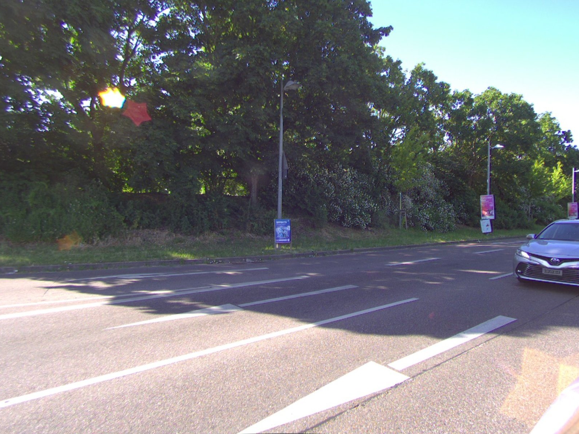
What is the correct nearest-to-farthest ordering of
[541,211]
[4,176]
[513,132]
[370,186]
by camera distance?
1. [4,176]
2. [370,186]
3. [513,132]
4. [541,211]

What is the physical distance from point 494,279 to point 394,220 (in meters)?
14.9

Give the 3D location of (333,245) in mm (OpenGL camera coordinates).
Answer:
(1822, -1139, -14979)

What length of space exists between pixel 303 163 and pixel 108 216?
10.6 meters

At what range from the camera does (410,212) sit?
23290 mm

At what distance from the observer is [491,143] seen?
27921 mm

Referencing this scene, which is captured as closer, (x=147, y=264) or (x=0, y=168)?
(x=147, y=264)

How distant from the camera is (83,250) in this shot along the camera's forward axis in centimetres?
1121

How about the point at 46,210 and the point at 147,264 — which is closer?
the point at 147,264

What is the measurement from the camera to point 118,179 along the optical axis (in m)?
17.3

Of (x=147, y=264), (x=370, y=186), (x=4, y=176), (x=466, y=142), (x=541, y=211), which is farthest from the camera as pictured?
(x=541, y=211)

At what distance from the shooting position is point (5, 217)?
11215mm

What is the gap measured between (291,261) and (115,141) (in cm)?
679

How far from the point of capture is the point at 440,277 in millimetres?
8729

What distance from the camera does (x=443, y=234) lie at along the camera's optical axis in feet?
71.6

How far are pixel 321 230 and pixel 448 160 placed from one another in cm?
1689

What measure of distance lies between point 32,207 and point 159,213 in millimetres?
4099

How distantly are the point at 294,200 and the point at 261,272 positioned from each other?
10.6 meters

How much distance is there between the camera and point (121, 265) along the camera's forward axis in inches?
394

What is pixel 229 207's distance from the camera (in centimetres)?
1659

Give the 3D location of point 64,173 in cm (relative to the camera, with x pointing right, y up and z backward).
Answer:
(-982, 182, -1563)

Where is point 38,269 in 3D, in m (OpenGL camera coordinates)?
(-6.44, -1.30, -9.18)
